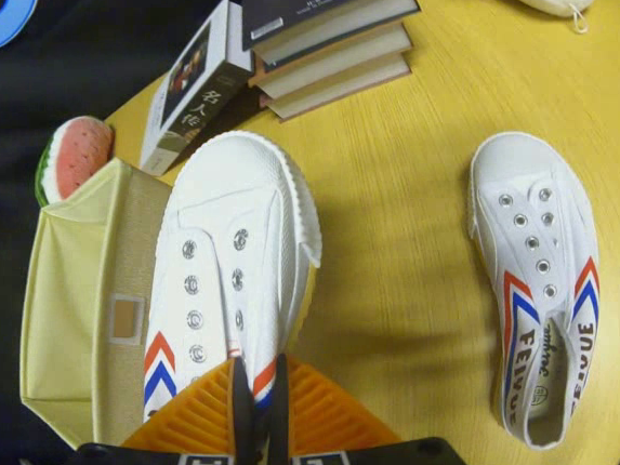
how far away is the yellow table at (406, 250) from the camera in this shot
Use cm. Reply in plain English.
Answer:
About 29.1 centimeters from the camera.
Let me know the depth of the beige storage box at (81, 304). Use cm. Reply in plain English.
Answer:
Somewhere near 35.2 centimeters.
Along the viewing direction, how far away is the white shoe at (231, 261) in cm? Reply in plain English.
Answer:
I'd say 14.2 centimeters.
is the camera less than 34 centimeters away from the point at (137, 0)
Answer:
no
